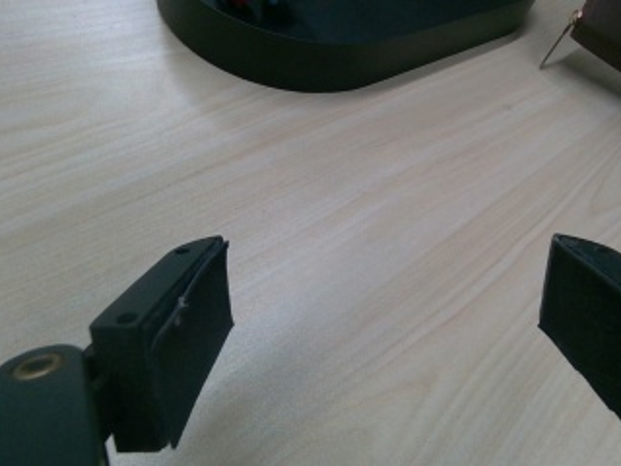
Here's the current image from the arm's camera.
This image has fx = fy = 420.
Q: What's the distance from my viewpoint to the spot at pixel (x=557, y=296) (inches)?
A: 3.4 in.
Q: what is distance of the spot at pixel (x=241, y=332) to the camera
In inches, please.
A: 5.7 in.
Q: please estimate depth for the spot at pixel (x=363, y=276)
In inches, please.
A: 6.5 in.
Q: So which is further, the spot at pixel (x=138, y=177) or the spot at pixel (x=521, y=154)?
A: The spot at pixel (x=521, y=154).
